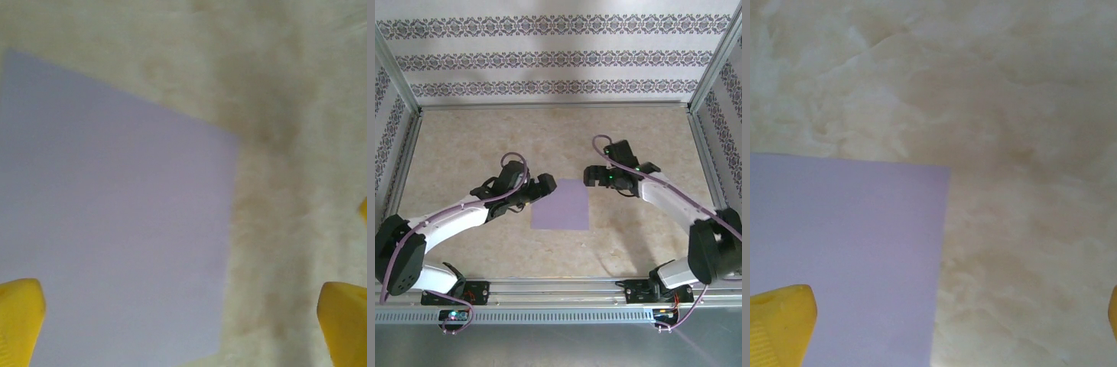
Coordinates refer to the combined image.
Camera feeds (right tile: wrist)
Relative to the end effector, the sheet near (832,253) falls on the left.
